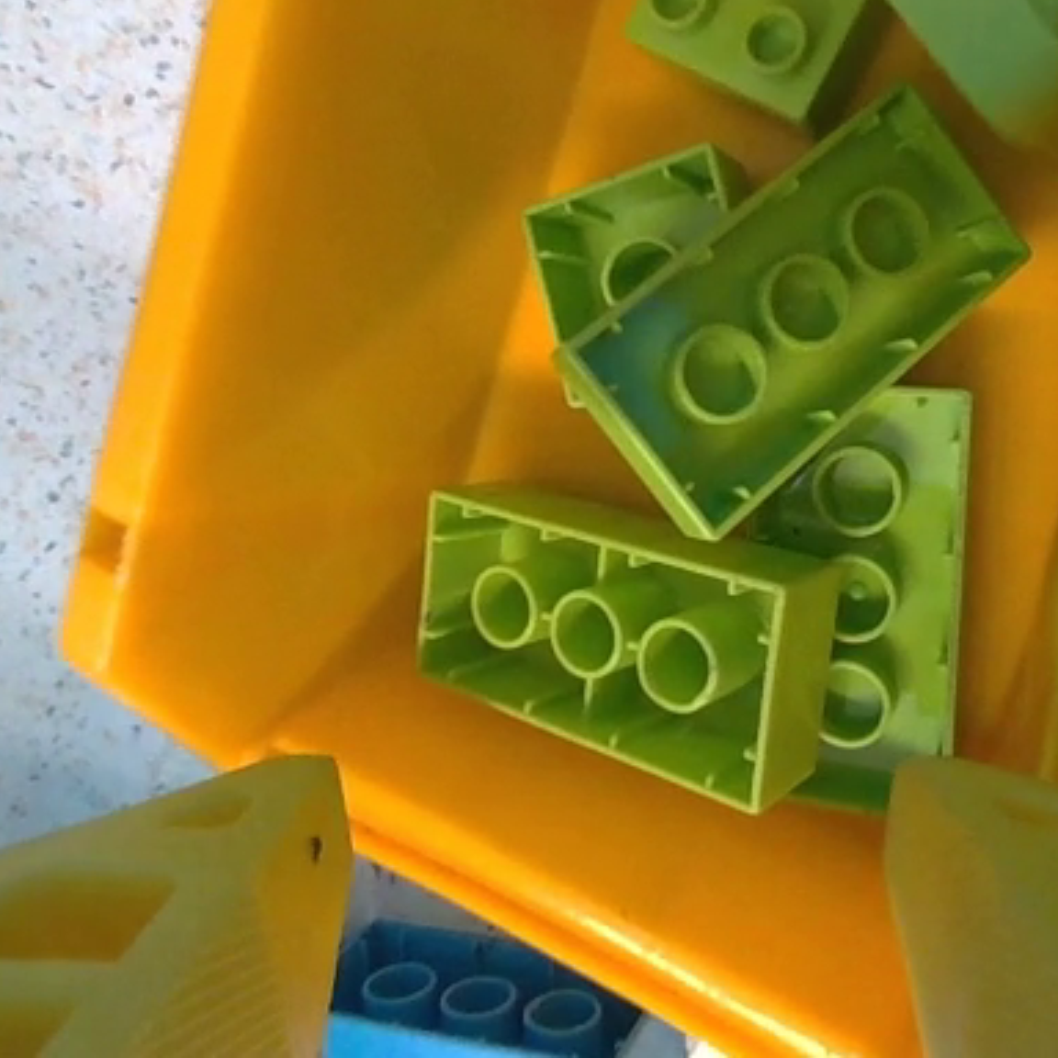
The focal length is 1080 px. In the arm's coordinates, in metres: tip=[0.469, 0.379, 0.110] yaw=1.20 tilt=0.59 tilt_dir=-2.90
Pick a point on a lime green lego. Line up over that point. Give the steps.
Lime green lego: at (662, 651)
Going straight down, the gripper lands at: (763, 674)
Offset right in the image ≈ -0.016 m
Offset up in the image ≈ 0.001 m
Image right, in the arm's axes = (cos(yaw), sin(yaw)) = (cos(1.20), sin(1.20)) = (0.362, 0.932)
Image up, in the arm's axes = (-sin(yaw), cos(yaw)) = (-0.932, 0.362)
Move = offset right × image right + offset up × image up = -0.016 × (0.362, 0.932) + 0.001 × (-0.932, 0.362) = (-0.007, -0.015) m
Target = tip + move = (0.469, 0.379) + (-0.007, -0.015) = (0.462, 0.364) m
Length of the move = √((-0.007)² + (-0.015)²) = 0.017 m
Already lined up (within 0.02 m)? 0.017 < 0.02, so yes
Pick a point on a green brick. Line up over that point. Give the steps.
Green brick: at (759, 4)
Going straight down, the gripper lands at: (763, 674)
Offset right in the image ≈ -0.002 m
Offset up in the image ≈ 0.094 m
Image right, in the arm's axes = (cos(yaw), sin(yaw)) = (cos(1.20), sin(1.20)) = (0.362, 0.932)
Image up, in the arm's axes = (-sin(yaw), cos(yaw)) = (-0.932, 0.362)
Move = offset right × image right + offset up × image up = -0.002 × (0.362, 0.932) + 0.094 × (-0.932, 0.362) = (-0.088, 0.032) m
Target = tip + move = (0.469, 0.379) + (-0.088, 0.032) = (0.381, 0.411) m
Length of the move = √((-0.088)² + 0.032²) = 0.094 m
Already lined up (within 0.02 m)? 0.094 ≥ 0.02, so no
